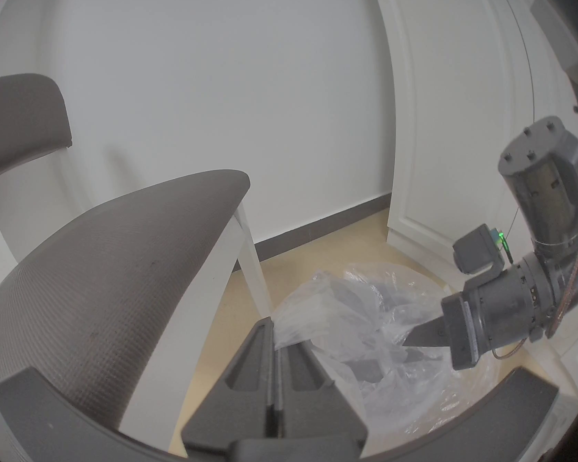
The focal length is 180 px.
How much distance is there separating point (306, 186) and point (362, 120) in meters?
0.38

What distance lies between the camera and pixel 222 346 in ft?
1.41

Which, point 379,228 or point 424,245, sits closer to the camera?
point 424,245

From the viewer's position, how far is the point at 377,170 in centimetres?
79.6

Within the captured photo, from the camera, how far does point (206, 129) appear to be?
1.436ft

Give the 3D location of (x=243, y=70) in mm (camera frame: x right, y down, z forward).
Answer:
(-123, -473, 399)

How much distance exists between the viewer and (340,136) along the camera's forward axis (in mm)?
634

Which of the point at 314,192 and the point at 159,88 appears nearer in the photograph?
the point at 159,88

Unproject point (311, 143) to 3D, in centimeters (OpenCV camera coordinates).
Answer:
(8.3, -31.3, 59.8)

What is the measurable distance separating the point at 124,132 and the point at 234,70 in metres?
0.36

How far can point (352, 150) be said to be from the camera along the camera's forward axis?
0.69 meters

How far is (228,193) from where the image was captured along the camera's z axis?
0.510 feet

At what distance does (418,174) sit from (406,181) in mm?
52

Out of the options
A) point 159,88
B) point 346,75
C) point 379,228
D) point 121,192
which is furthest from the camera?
point 379,228

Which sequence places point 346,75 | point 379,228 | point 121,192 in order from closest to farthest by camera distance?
1. point 121,192
2. point 346,75
3. point 379,228

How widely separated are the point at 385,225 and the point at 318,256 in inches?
15.65

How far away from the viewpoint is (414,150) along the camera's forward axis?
45.4cm

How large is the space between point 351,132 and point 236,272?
0.73 meters

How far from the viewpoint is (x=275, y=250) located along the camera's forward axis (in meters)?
0.73

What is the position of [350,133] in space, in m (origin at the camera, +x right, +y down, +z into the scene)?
(0.249, -0.388, 0.644)

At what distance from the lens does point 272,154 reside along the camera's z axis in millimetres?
558

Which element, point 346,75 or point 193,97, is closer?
point 193,97

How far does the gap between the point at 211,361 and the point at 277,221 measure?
516 millimetres
